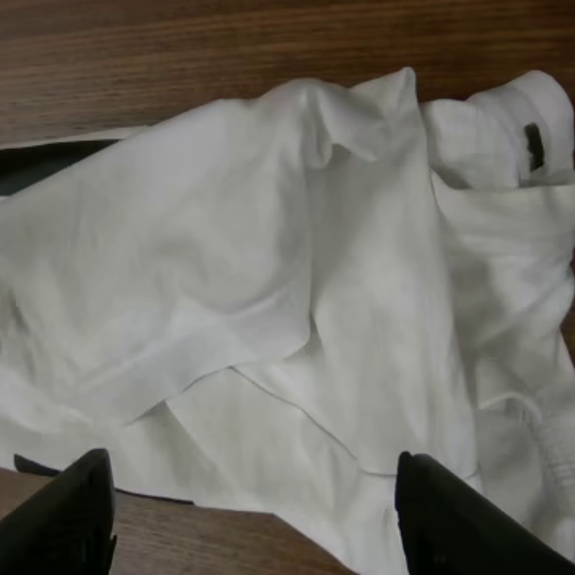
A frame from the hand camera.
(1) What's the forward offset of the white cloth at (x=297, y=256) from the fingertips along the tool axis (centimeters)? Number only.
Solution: 7.7
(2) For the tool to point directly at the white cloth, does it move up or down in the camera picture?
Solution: up
